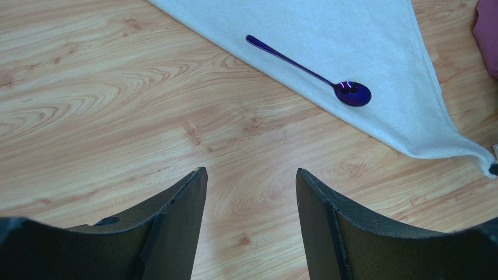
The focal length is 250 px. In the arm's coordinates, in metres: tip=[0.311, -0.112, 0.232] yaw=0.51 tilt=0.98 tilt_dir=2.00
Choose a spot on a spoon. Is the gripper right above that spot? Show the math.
Spoon: at (353, 93)
Where the gripper would land: (232, 170)
Error right in the picture ≈ 0.182 m
Error up in the picture ≈ 0.119 m
Picture right, in the arm's axes = (cos(yaw), sin(yaw)) = (cos(0.51), sin(0.51)) = (0.873, 0.488)
Picture up, in the arm's axes = (-sin(yaw), cos(yaw)) = (-0.488, 0.873)
Move = error right × picture right + error up × picture up = 0.182 × (0.873, 0.488) + 0.119 × (-0.488, 0.873) = (0.101, 0.193) m
Goal = tip + move = (0.311, -0.112) + (0.101, 0.193) = (0.412, 0.081) m
Length of the move = √(0.101² + 0.193²) = 0.218 m
Lined up (within 0.02 m)? 0.218 ≥ 0.02, so no
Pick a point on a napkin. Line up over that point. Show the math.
Napkin: at (351, 39)
Where the gripper would land: (232, 170)
Error right in the picture ≈ 0.188 m
Error up in the picture ≈ 0.213 m
Picture right, in the arm's axes = (cos(yaw), sin(yaw)) = (cos(0.51), sin(0.51)) = (0.873, 0.488)
Picture up, in the arm's axes = (-sin(yaw), cos(yaw)) = (-0.488, 0.873)
Move = error right × picture right + error up × picture up = 0.188 × (0.873, 0.488) + 0.213 × (-0.488, 0.873) = (0.060, 0.278) m
Goal = tip + move = (0.311, -0.112) + (0.060, 0.278) = (0.371, 0.166) m
Length of the move = √(0.060² + 0.278²) = 0.284 m
Lined up to begin with (within 0.02 m)? 0.284 ≥ 0.02, so no
